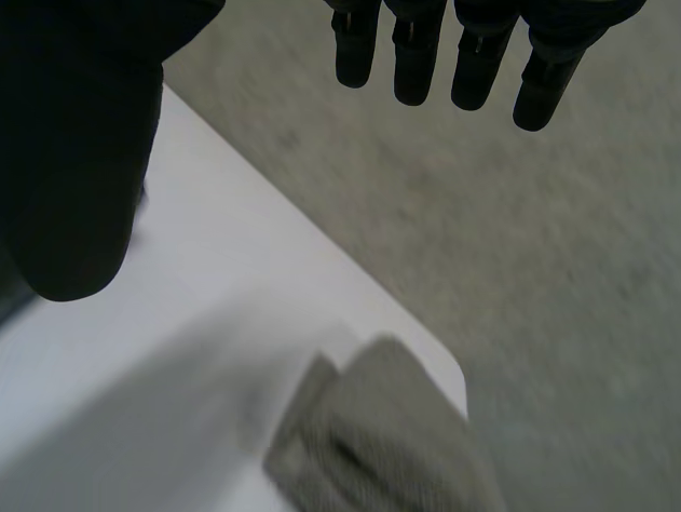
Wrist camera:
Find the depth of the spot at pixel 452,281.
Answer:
68.0 centimeters.
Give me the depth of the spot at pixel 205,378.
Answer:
30.7 centimeters.
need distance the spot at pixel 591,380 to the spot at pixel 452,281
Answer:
27.6 centimeters.
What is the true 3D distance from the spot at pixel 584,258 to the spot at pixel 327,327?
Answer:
40.8 centimeters.
